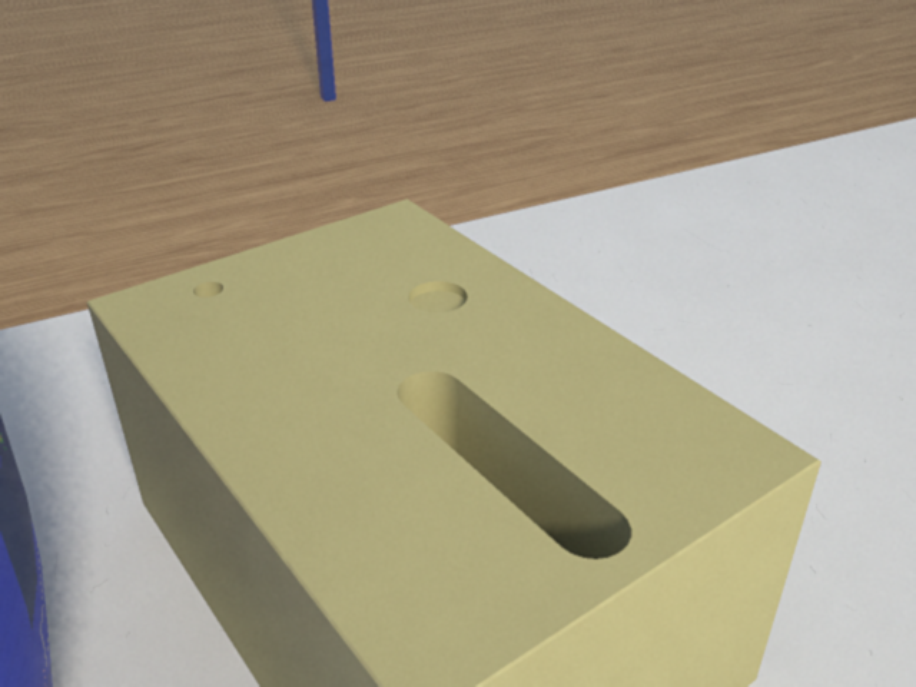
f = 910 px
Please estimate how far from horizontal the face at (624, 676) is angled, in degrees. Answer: 90
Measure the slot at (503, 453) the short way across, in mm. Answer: 16
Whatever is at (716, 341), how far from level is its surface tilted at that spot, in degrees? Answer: 0
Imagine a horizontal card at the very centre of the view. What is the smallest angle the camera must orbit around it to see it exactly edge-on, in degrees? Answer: 35
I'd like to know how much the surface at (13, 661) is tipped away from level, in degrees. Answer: 86
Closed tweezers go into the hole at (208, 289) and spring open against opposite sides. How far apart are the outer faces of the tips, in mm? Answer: 8
